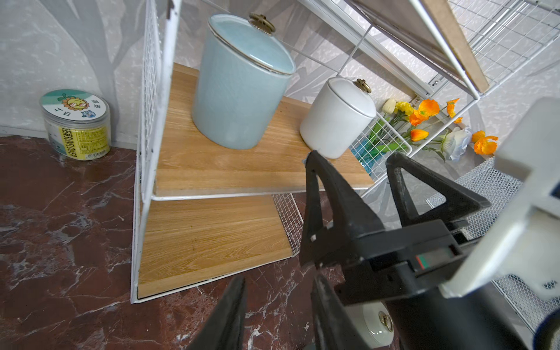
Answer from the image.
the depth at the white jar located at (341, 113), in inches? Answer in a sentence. Judging by eye, the white jar located at (341, 113) is 9.2 inches from the camera.
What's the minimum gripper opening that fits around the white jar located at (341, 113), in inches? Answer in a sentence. The true width of the white jar located at (341, 113) is 2.8 inches.
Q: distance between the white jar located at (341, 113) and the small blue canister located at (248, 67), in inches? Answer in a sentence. The straight-line distance between the white jar located at (341, 113) and the small blue canister located at (248, 67) is 5.1 inches.
